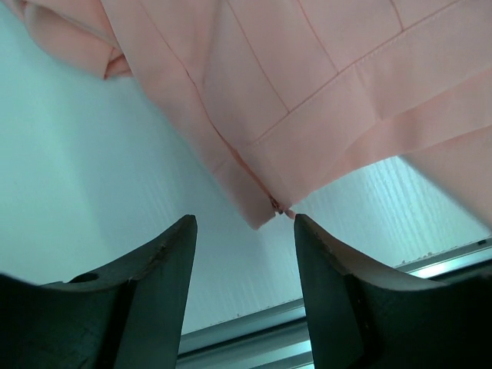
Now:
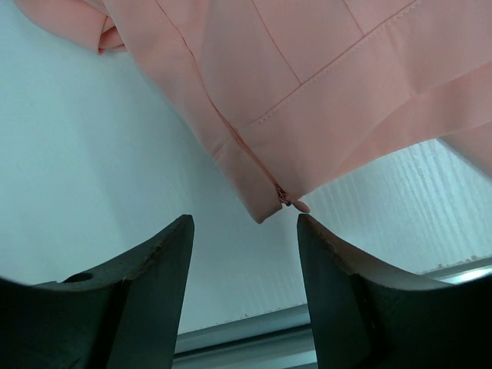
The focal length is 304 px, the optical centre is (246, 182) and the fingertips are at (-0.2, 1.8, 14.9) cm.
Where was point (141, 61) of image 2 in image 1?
[147, 88]
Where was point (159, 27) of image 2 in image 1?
[165, 60]
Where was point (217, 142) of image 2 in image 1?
[217, 161]
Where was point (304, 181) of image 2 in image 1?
[293, 192]
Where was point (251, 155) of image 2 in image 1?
[249, 172]
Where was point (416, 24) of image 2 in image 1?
[379, 65]
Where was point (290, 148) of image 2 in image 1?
[278, 165]
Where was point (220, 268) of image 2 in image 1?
[213, 272]
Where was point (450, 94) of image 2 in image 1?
[406, 120]
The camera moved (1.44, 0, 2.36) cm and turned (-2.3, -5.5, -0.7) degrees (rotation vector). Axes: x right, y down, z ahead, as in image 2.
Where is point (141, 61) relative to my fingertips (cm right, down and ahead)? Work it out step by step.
Match in image 1: (147, 88)
Lens distortion: small
Corrected for the turn = (147, 88) rotated by (2.3, 5.5, 0.7) degrees = (179, 76)
Shift in x = 179 − 141 = 38 px
Pixels from centre = 179 − 246 = -67 px
Depth = (focal length × move right − pixels from centre × move ahead) ÷ shift = (304 × 1.44 − (-67) × 2.36) ÷ 38 = (437.76 − (-158.12)) ÷ 38 = 595.88 ÷ 38 = 15.7 cm
Right of the camera = (x − centre x) × depth ÷ focal length = (141 − 246) × 15.7 ÷ 304 = -5.4 cm
Down from the camera = (y − centre y) × depth ÷ focal length = (61 − 182) × 15.7 ÷ 304 = -6.2 cm
Offset = (right, down, depth) − fingertips = (-5.4, -6.2, 15.7) − (-0.2, 1.8, 14.9) = (-5.2, -8.0, 0.8) cm
Would closing now pinch that exact spot? no
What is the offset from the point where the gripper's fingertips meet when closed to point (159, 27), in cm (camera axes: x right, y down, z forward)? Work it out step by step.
Match in image 1: (165, 60)
Lens distortion: small
Corrected for the turn = (165, 60) rotated by (2.3, 5.5, 0.7) degrees = (196, 47)
Shift in x = 196 − 159 = 37 px
Pixels from centre = 196 − 246 = -50 px
Depth = (focal length × move right − pixels from centre × move ahead) ÷ shift = (304 × 1.44 − (-50) × 2.36) ÷ 37 = (437.76 − (-118)) ÷ 37 = 555.76 ÷ 37 = 15.0 cm
Right of the camera = (x − centre x) × depth ÷ focal length = (159 − 246) × 15.0 ÷ 304 = -4.3 cm
Down from the camera = (y − centre y) × depth ÷ focal length = (27 − 182) × 15.0 ÷ 304 = -7.6 cm
Offset = (right, down, depth) − fingertips = (-4.3, -7.6, 15.0) − (-0.2, 1.8, 14.9) = (-4.1, -9.4, 0.1) cm
Would closing now pinch that exact spot? no
